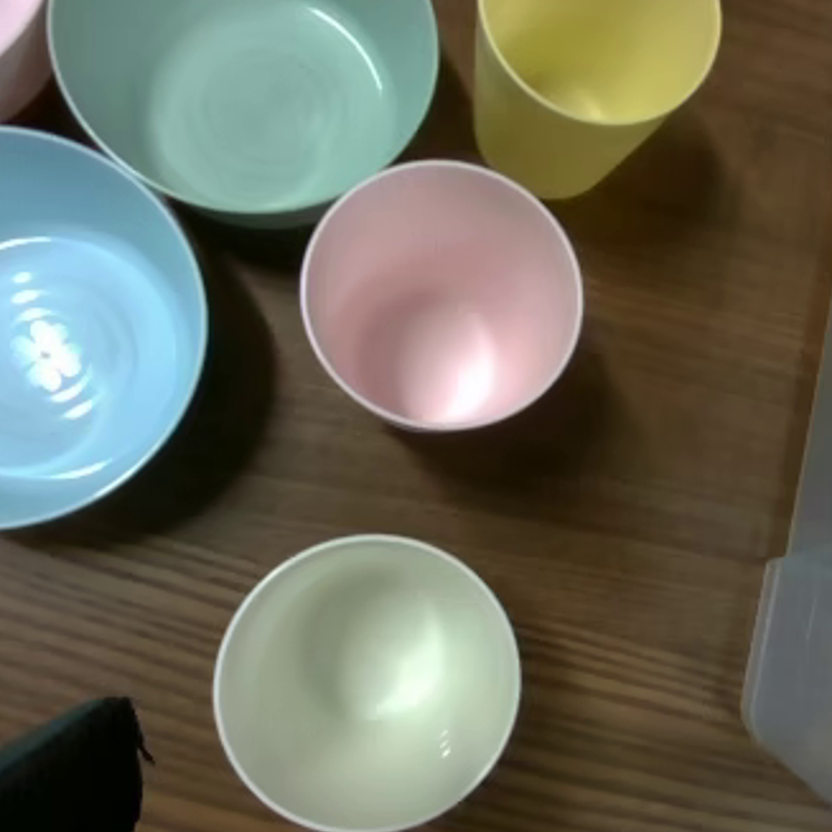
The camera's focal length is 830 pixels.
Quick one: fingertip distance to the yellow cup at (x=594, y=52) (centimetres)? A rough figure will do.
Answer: 29
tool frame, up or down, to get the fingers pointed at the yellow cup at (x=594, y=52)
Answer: up
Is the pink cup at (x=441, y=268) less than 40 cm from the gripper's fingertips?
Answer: Yes
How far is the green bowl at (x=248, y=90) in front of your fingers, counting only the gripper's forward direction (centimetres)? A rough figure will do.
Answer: 26
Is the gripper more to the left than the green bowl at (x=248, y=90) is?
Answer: No
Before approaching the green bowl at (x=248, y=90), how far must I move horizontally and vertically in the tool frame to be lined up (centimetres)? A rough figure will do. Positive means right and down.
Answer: -11, -6
